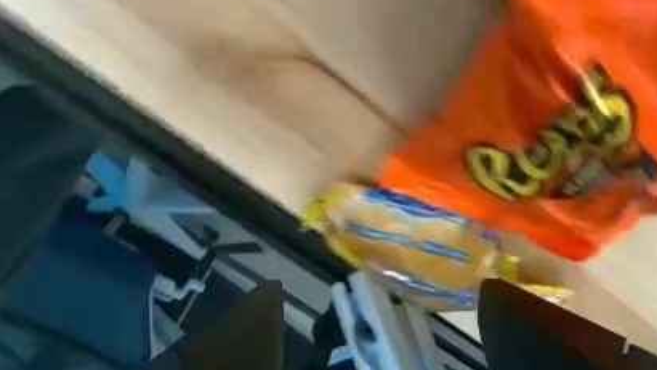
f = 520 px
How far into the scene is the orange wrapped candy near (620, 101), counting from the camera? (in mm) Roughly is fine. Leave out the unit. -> 77
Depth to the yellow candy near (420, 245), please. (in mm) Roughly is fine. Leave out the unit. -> 134
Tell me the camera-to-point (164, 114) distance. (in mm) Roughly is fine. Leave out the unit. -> 139
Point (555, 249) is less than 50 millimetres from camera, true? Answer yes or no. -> No.
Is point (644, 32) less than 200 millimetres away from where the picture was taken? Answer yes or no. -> Yes.
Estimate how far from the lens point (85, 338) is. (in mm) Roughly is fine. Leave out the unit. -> 1115
